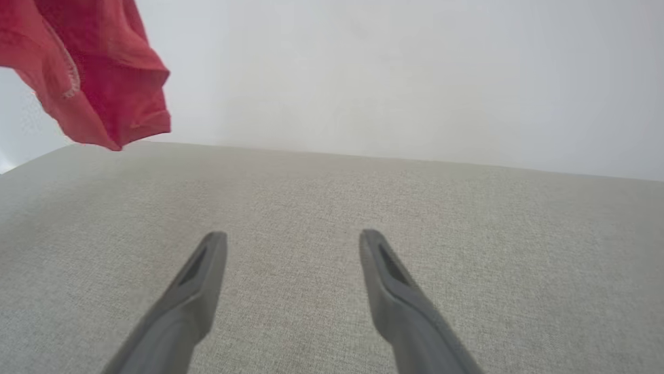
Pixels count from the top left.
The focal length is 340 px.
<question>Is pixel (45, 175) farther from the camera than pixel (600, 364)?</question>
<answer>yes</answer>
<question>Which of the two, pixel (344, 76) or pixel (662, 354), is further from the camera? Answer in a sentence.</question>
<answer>The more distant is pixel (344, 76).</answer>
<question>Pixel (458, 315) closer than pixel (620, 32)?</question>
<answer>yes</answer>
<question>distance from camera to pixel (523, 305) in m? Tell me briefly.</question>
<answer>Close to 0.216m.</answer>
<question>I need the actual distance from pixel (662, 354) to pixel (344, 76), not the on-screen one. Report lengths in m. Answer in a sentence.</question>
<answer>It's about 0.515m.</answer>
